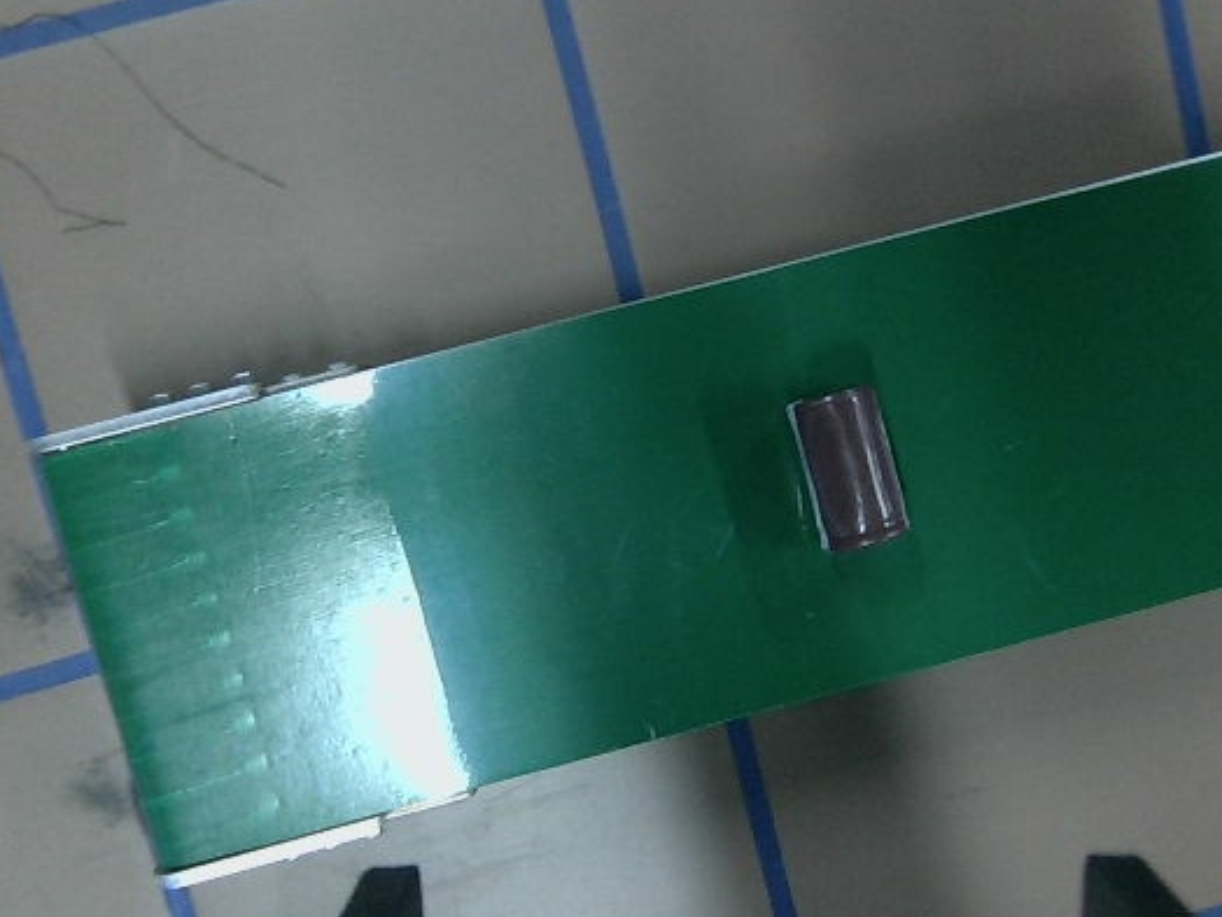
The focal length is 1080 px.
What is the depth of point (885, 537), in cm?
37.0
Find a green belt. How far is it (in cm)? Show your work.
Pixel: (416, 582)
Endpoints: (718, 283), (821, 695)
Size in the image = √((821 − 718)² + (695 − 283)²) = 425 px
True size ≈ 15.0 cm
Depth = focal length × true size ÷ size in the image = 1080 × 15.0 ÷ 425 = 38.1 cm
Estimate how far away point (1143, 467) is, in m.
0.39
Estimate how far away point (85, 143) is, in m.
0.42
